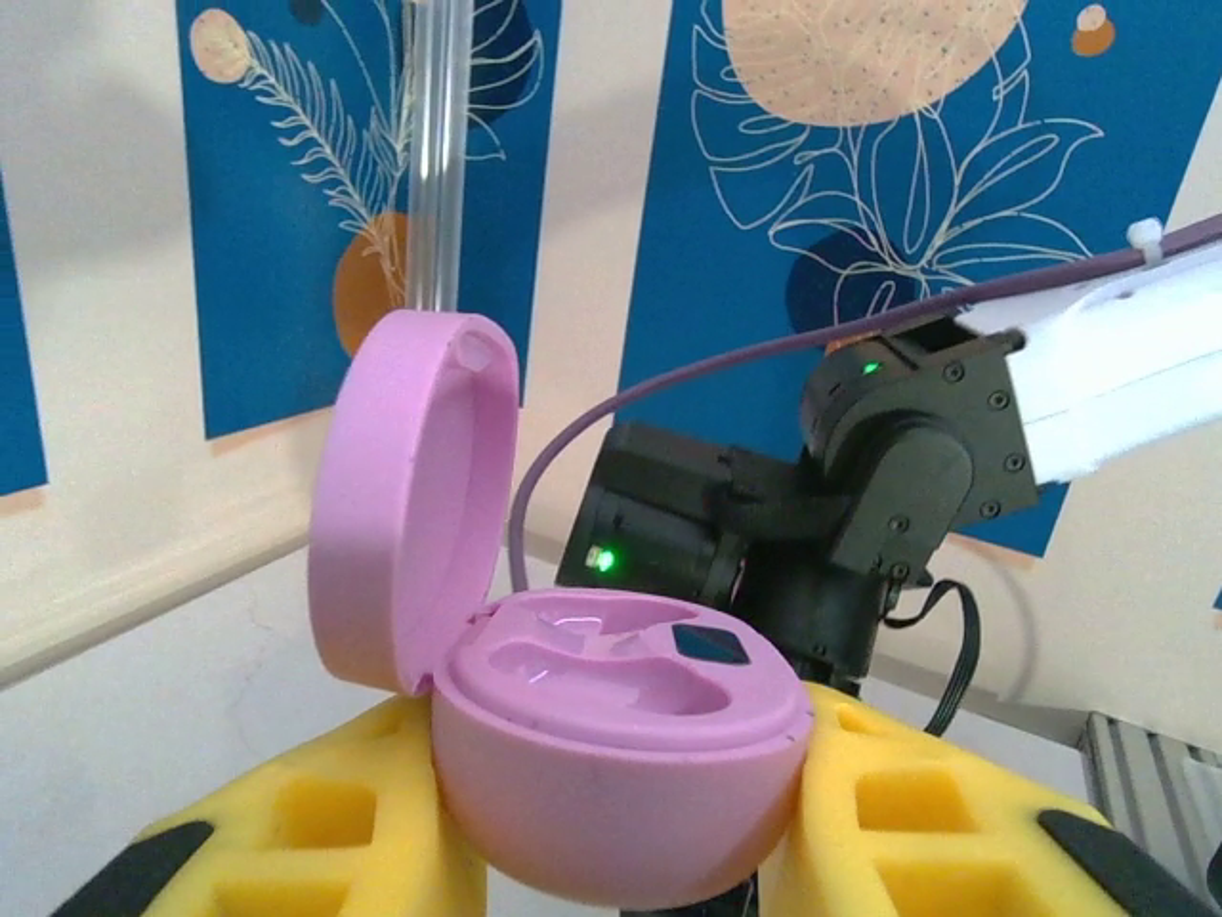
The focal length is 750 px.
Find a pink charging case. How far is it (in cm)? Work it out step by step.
Position in the image: (621, 734)
Edge pixels: (334, 411), (739, 882)
Size in pixels = √((739 - 334)² + (882 - 411)²) = 621 px
Real size ≈ 5.4 cm
Distance = focal length × real size / size in pixels = 750 × 5.4 / 621 = 6.5 cm
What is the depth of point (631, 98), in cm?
69.8
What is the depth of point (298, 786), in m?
0.067
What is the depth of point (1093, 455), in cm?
24.6
